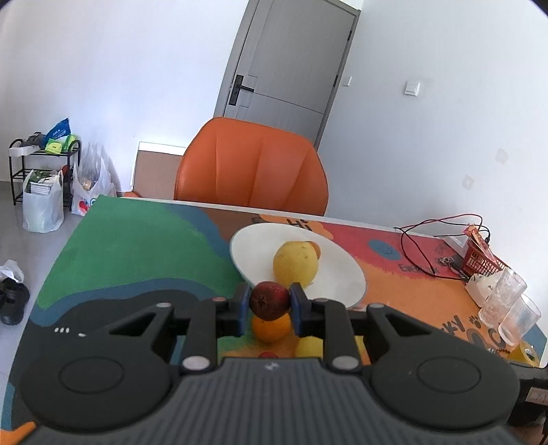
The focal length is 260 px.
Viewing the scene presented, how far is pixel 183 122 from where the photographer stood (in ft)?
5.334

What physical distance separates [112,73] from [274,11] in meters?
1.236

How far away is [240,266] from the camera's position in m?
0.308

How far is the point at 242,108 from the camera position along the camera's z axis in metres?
1.699

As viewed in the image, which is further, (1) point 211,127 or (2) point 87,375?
(1) point 211,127

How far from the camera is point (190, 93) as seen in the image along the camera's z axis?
1.533 m

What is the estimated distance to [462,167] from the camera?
2.749 ft

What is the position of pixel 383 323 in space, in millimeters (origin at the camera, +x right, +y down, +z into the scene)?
(40, 34, 80)

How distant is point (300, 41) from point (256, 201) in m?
1.518

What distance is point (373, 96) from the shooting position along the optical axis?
138.5 cm

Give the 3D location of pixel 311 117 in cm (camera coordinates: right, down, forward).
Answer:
(32.7, -88.1, 188.4)

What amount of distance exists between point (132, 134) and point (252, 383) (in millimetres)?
1923

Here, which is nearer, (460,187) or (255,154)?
(255,154)

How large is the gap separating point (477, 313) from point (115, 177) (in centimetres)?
214.2

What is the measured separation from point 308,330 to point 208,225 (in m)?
0.373

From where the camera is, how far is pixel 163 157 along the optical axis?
161.2cm

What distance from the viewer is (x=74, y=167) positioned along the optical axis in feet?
4.353

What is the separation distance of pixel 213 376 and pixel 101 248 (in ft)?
1.097

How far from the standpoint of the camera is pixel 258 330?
0.247 metres

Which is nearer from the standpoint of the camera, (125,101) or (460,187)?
(460,187)

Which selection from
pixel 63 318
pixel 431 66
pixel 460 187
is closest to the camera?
pixel 63 318

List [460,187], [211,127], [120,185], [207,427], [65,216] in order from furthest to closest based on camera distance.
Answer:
1. [120,185]
2. [65,216]
3. [460,187]
4. [211,127]
5. [207,427]

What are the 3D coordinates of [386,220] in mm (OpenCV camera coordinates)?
(620, -41, 1269)
